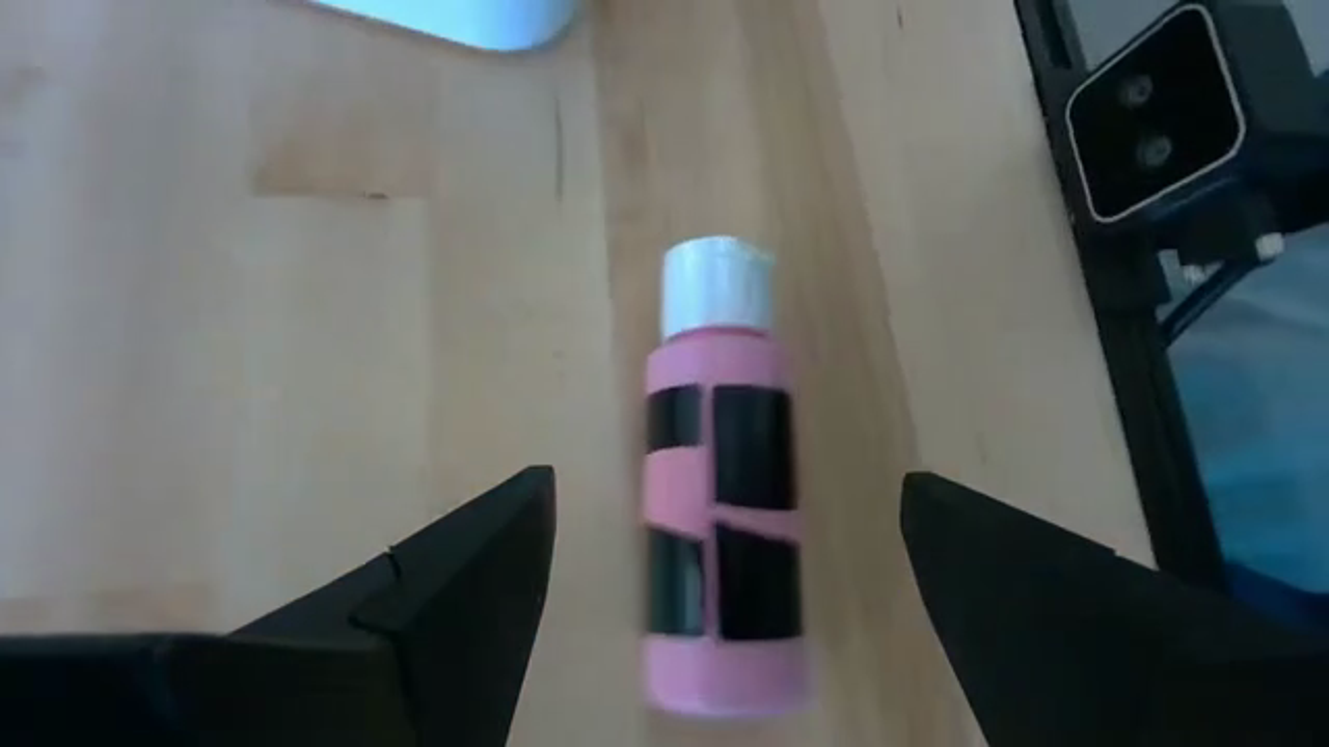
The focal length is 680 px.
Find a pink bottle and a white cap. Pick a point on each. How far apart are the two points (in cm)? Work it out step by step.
Pink bottle: pixel (727, 656), depth ≈ 12.7 cm
White cap: pixel (717, 268), depth ≈ 15.1 cm
Difference in the image plane ≈ 7.7 cm
Depth difference = 15.1 − 12.7 = 2.4 cm
Total distance = √(difference in the image plane² + depth difference²) = √(7.7² + 2.4²) = 8.1 cm
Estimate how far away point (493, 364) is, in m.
0.166
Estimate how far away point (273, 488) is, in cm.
15.2
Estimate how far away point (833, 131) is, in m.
0.198
